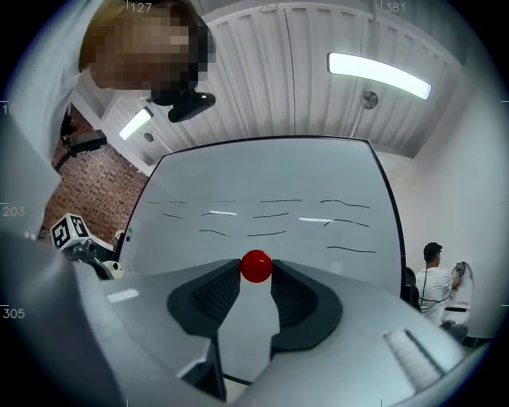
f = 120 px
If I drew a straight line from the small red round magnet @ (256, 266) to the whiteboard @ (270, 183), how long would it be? 33.3 centimetres
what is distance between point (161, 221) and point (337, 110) 205.2 centimetres
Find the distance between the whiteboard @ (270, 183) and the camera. 40.5 centimetres
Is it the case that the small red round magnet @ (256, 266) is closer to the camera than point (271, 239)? yes
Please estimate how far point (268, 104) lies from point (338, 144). 138.7 centimetres
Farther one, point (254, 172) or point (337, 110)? point (337, 110)
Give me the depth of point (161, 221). 44.7 centimetres
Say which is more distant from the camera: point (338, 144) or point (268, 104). point (268, 104)
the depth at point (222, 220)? 38.6 centimetres
